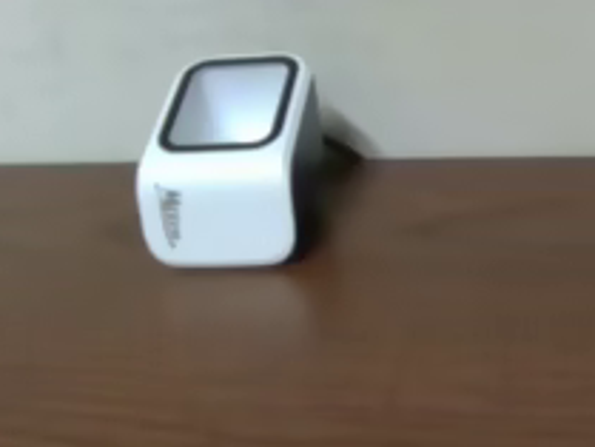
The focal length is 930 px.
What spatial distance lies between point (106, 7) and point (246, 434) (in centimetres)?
37.2

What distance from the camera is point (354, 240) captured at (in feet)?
1.779

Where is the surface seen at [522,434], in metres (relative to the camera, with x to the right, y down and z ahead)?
(0.092, 0.086, 0.365)

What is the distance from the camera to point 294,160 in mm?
517

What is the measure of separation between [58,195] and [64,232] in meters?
0.065

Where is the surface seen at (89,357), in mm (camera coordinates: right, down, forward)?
(-101, 67, 475)

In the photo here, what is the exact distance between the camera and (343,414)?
0.397 m

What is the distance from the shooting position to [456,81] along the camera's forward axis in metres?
0.609

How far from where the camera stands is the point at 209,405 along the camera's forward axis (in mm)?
419

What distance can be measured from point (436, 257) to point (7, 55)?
1.218 feet

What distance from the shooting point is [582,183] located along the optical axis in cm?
56.2

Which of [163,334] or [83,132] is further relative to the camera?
[83,132]

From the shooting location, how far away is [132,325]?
0.494m

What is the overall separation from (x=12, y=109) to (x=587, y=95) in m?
0.420

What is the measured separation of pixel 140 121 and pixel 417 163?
0.207 m

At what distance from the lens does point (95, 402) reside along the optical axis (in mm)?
437

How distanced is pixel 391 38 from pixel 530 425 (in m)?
0.318

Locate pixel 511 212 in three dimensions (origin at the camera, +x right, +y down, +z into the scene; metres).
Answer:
(0.129, -0.007, 0.545)

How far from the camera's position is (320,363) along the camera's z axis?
0.434 meters
